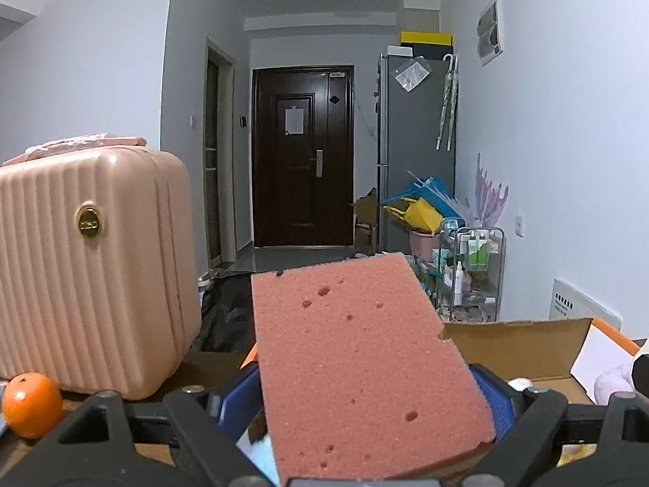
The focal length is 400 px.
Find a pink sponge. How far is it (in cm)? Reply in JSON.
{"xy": [364, 369], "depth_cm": 12.7}
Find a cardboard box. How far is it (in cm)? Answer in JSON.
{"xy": [525, 351], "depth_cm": 37.8}
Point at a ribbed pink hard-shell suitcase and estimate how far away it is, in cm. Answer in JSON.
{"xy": [69, 273], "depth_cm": 27.6}
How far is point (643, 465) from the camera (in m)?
0.056
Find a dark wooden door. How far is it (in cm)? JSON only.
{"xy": [303, 157], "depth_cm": 448.7}
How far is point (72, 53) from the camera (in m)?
1.985
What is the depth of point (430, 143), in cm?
279.0
